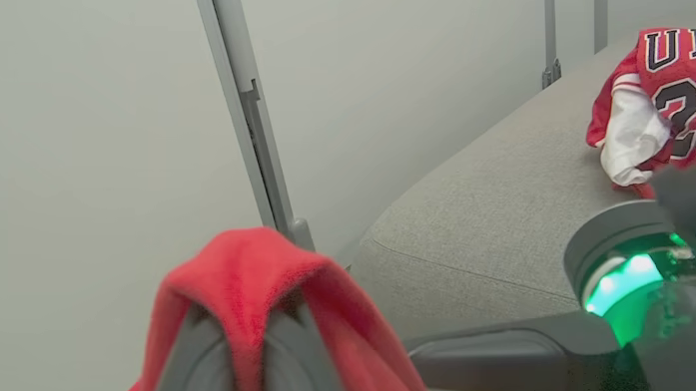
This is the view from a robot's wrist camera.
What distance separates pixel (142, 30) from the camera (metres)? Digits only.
0.603
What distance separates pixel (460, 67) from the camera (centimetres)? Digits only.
121.5
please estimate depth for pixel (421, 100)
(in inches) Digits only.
43.9
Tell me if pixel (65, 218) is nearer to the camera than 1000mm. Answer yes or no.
yes
